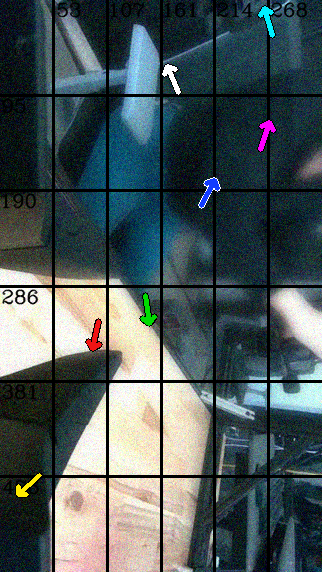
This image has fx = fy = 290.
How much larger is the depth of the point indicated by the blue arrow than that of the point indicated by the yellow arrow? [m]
0.429
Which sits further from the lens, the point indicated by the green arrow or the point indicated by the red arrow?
point indicated by the green arrow
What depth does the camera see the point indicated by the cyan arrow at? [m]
0.494
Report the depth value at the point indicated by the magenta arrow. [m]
0.447
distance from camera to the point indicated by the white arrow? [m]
0.656
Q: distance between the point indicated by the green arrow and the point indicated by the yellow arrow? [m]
0.437
